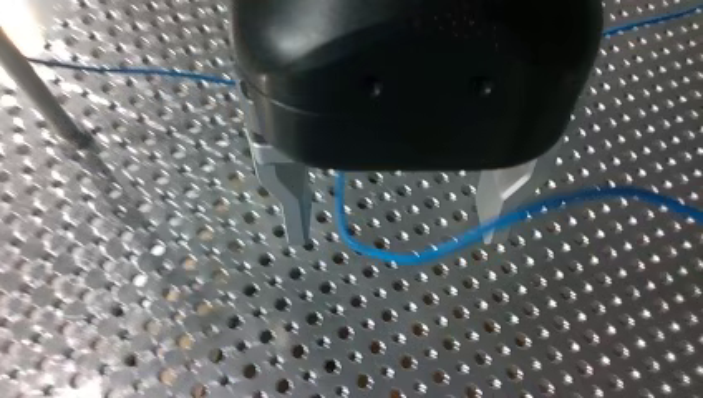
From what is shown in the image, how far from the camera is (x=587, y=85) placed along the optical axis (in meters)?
0.383

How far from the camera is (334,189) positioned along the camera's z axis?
1.069 feet

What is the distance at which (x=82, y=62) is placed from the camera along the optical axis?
1.089 ft

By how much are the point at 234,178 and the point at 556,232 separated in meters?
0.213

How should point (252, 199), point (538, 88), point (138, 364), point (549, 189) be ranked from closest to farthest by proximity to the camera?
1. point (538, 88)
2. point (138, 364)
3. point (252, 199)
4. point (549, 189)

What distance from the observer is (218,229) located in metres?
0.305

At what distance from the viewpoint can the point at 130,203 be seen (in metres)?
0.304

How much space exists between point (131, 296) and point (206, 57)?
167 millimetres

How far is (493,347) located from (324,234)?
122mm

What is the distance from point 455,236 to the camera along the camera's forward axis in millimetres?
325

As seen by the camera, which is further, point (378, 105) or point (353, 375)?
point (353, 375)

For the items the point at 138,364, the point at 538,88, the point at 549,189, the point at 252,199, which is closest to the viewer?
the point at 538,88

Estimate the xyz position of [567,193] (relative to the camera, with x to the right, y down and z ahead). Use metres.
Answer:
(0.143, -0.015, 0.344)

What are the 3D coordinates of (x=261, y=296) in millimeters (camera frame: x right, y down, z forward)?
(-56, 48, 294)

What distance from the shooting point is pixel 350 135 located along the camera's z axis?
88mm

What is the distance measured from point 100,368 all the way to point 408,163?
247 millimetres

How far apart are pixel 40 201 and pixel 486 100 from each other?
29.8cm

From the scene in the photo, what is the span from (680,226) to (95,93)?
0.401 metres

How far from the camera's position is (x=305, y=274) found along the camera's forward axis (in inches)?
11.90

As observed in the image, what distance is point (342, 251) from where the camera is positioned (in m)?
0.310

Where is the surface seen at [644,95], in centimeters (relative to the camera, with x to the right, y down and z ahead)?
(22.0, -9.2, 38.9)

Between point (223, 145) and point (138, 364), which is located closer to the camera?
point (138, 364)
